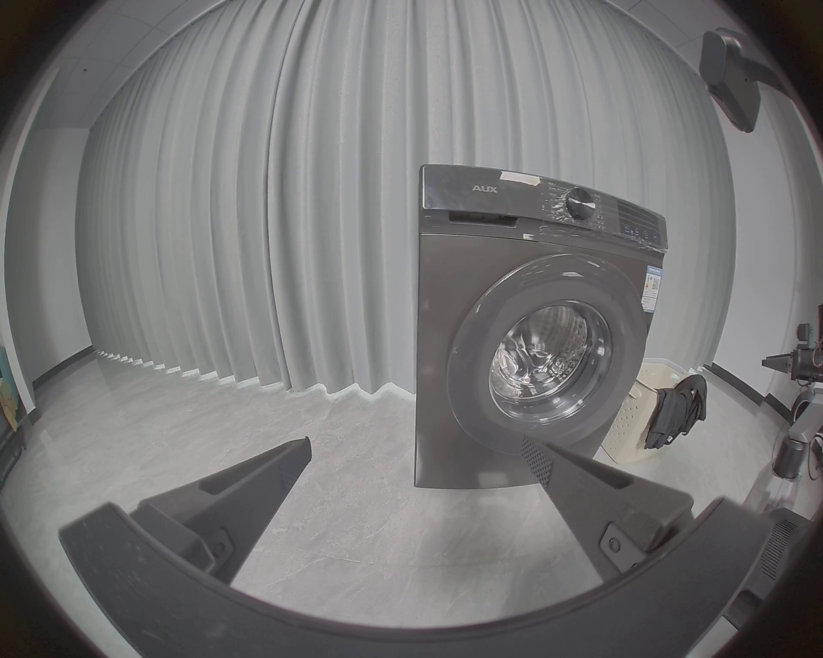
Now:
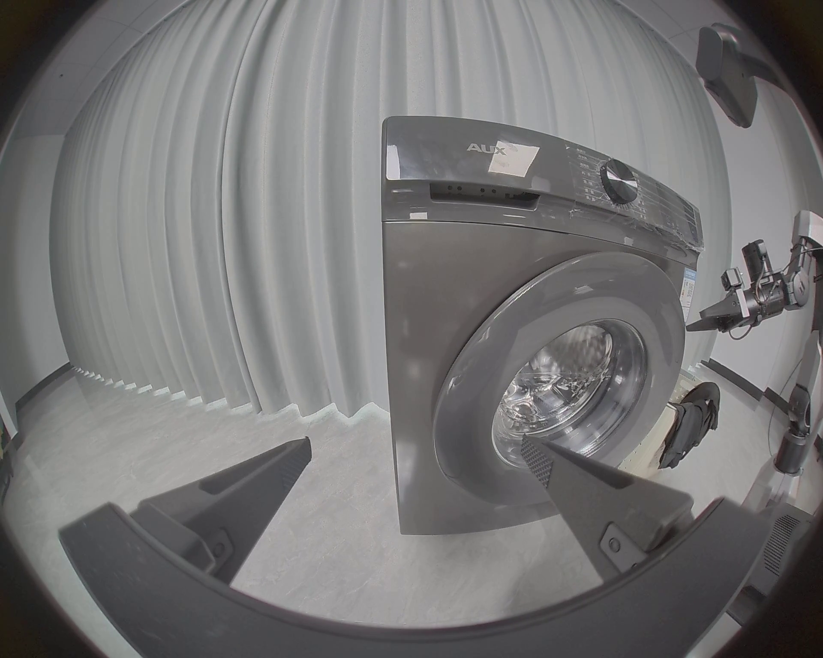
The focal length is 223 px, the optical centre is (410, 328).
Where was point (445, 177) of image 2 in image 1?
[458, 208]
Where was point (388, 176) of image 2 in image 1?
[424, 206]
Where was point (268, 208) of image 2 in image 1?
[309, 211]
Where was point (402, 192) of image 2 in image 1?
[431, 216]
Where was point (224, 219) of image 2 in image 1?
[270, 219]
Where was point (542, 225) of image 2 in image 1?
[520, 237]
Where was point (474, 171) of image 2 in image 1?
[476, 204]
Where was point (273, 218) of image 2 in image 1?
[313, 220]
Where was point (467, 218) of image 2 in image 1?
[471, 233]
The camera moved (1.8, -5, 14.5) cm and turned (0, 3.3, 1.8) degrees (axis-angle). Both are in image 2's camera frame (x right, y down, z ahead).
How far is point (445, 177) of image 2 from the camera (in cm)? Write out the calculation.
Same point in image 1: (458, 208)
Lens distortion: too large to triangulate
Depth by eye ≈ 19.3 cm
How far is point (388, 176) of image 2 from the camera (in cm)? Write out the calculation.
Same point in image 1: (424, 206)
Lens distortion: too large to triangulate
Depth by eye ≈ 19.4 cm
